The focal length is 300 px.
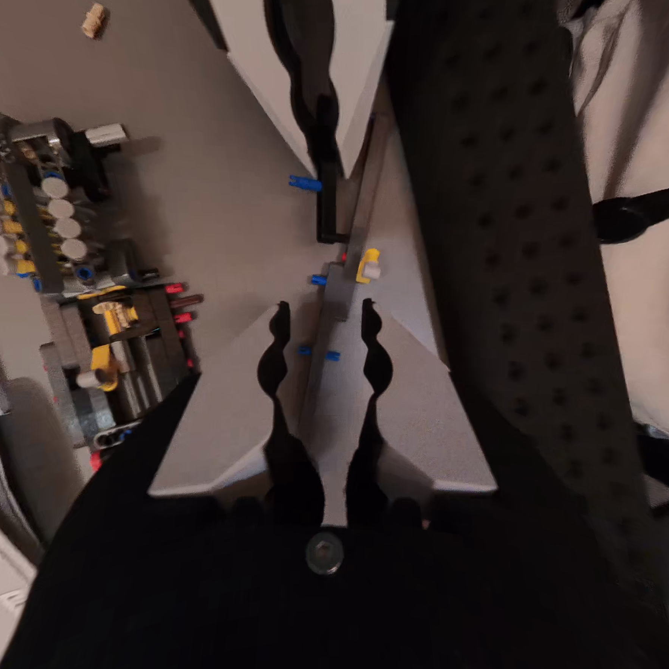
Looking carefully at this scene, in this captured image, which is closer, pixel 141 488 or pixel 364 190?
pixel 141 488

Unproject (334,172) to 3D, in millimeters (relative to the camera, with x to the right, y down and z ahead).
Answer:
(-1, -80, 152)

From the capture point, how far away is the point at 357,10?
10.9 cm

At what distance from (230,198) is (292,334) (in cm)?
8.2

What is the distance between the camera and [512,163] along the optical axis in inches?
6.69

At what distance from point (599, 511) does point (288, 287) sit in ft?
0.727

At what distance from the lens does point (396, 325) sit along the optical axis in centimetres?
11.9

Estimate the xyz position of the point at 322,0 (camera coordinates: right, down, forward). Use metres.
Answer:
(-0.007, -0.187, 0.174)

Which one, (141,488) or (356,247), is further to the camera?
(356,247)

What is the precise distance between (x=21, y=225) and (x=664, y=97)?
0.338 m

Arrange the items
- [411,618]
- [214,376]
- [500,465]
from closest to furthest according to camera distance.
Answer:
[411,618] → [500,465] → [214,376]

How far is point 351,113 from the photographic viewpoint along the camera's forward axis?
134 mm

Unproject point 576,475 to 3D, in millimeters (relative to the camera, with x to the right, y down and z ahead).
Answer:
(138, 81, 175)

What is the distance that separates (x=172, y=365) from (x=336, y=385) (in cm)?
8.9

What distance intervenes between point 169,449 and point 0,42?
22.6cm

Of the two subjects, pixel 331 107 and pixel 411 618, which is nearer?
pixel 411 618

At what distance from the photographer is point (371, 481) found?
17.8cm

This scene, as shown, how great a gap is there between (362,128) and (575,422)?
195 mm

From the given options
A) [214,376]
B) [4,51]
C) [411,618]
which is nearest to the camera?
[411,618]

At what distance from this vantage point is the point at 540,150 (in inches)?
6.79

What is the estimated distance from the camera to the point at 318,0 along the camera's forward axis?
0.173 meters

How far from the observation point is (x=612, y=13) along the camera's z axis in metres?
0.238

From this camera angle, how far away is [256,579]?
0.149 ft
